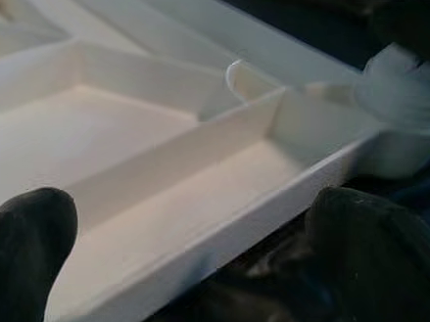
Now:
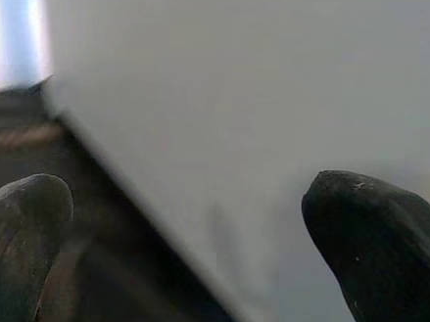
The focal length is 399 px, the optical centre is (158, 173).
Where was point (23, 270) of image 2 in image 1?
on the gripper
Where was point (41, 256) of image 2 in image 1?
on the gripper
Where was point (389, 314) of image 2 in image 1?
on the gripper
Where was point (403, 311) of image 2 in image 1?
on the gripper
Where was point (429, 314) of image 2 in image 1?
on the gripper
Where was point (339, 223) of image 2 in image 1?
on the gripper
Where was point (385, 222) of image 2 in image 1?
on the gripper
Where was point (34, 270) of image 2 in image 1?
on the gripper
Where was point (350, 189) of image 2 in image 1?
on the gripper
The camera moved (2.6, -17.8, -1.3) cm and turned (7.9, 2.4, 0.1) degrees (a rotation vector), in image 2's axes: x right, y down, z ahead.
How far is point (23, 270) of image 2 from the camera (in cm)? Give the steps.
Match in image 1: it moves with the camera, so can't triangulate
Depth ≈ 7.3 cm
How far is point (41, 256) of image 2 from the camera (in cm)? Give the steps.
Match in image 1: it moves with the camera, so can't triangulate
Depth ≈ 8.3 cm
